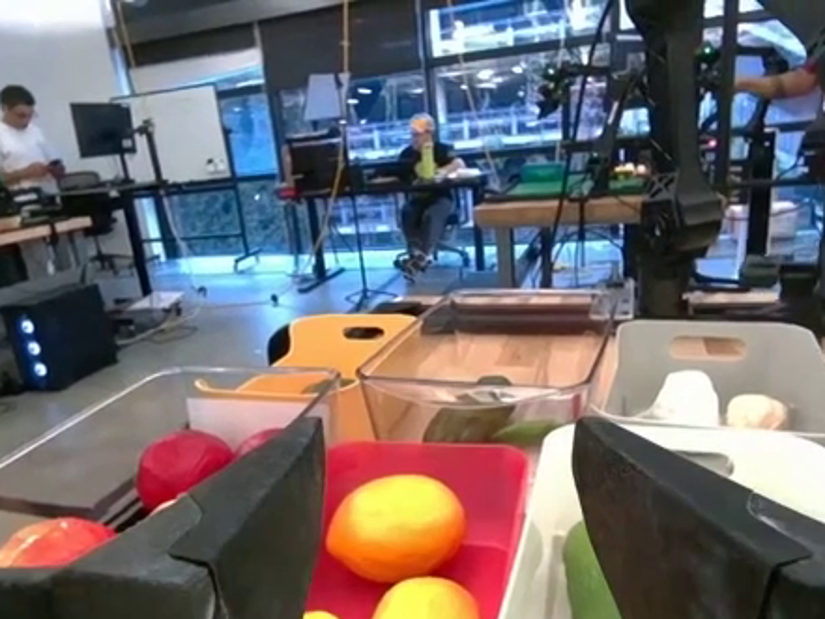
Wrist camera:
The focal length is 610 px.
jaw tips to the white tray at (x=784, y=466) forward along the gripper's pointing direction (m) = 0.17
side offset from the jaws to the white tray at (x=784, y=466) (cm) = right by 19
